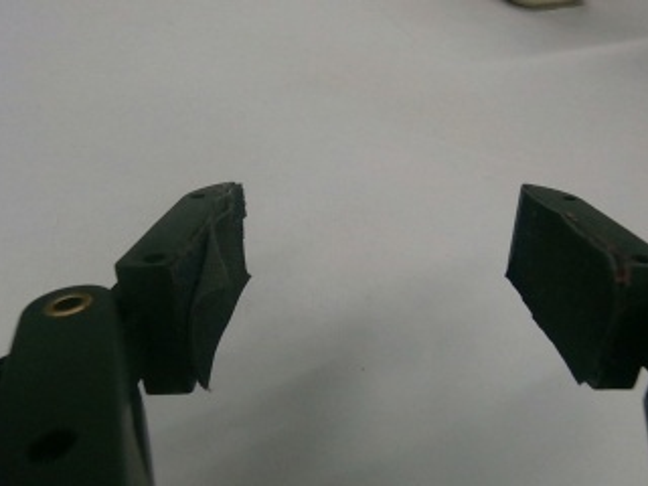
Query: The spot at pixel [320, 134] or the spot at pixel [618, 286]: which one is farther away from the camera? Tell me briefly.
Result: The spot at pixel [320, 134] is the more distant one.
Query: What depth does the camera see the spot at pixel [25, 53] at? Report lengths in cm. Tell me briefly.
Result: Close to 21.4 centimeters.
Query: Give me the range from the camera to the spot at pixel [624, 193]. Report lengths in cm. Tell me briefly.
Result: I'd estimate 18.7 centimeters.
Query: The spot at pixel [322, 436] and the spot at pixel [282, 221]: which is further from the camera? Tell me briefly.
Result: That's the spot at pixel [282, 221].
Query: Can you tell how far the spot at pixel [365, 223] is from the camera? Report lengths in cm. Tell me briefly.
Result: That's 16.5 centimeters.
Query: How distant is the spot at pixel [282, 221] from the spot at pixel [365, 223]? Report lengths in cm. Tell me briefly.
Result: About 3.1 centimeters, straight-line.
